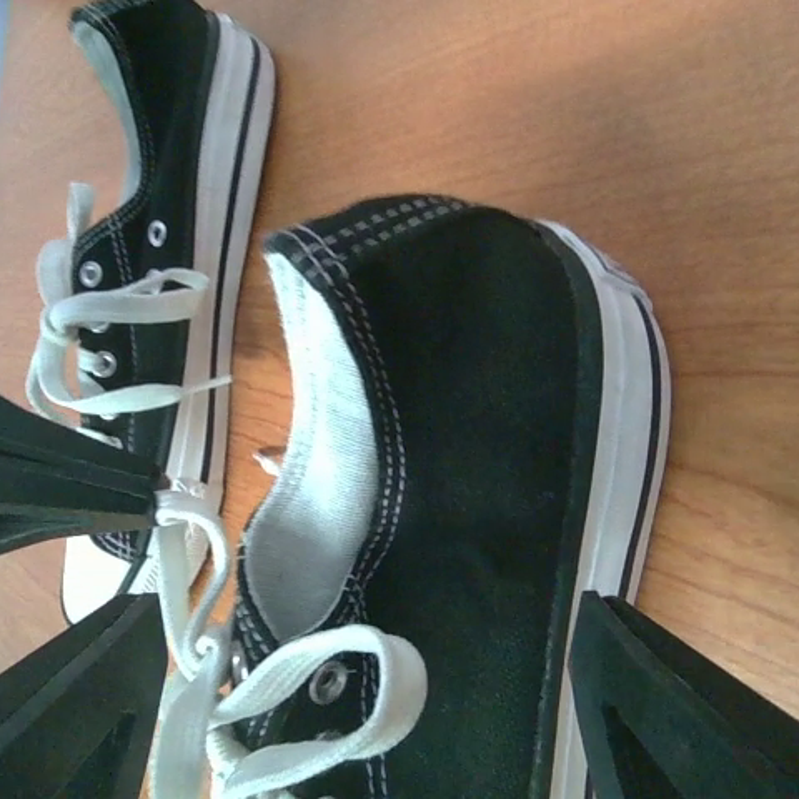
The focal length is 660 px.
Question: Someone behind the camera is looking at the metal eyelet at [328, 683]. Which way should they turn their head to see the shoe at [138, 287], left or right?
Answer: Left

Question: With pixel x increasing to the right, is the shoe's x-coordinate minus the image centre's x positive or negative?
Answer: Negative

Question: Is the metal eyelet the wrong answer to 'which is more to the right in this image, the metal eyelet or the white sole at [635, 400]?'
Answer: Yes

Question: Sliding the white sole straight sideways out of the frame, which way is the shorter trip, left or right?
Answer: Right

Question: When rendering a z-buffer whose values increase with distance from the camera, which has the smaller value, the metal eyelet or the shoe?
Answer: The metal eyelet

